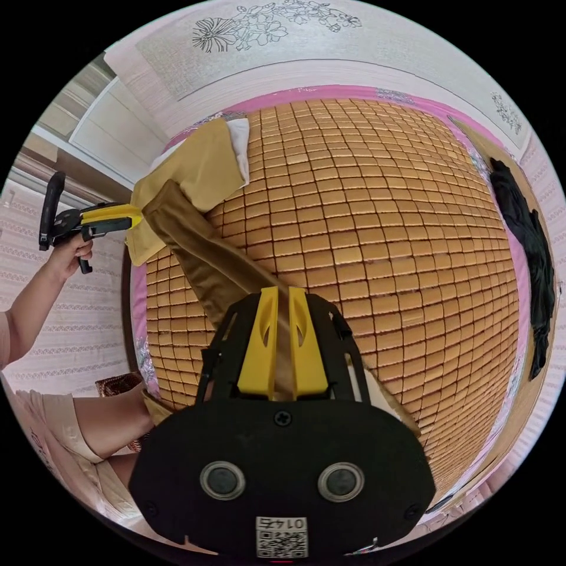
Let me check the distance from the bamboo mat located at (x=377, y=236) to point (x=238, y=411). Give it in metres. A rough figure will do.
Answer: 0.27 m
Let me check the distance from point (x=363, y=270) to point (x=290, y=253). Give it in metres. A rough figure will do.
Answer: 0.11 m
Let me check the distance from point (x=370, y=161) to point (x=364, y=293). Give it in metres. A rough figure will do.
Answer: 0.25 m
